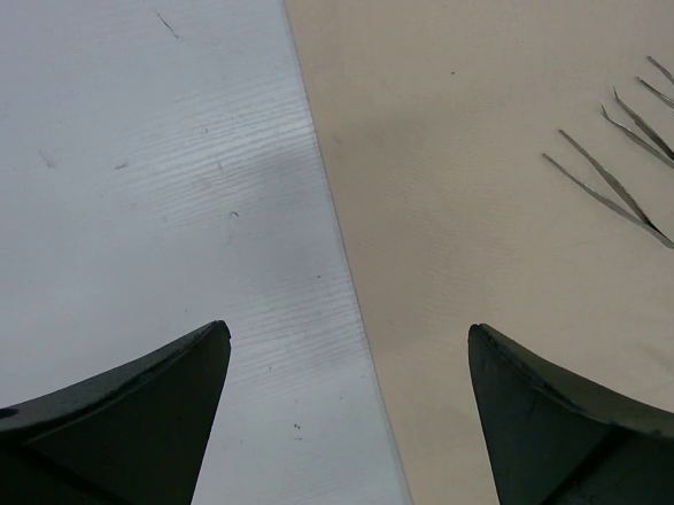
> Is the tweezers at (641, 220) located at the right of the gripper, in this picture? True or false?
true
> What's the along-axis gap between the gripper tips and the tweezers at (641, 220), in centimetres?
approx. 17.5cm
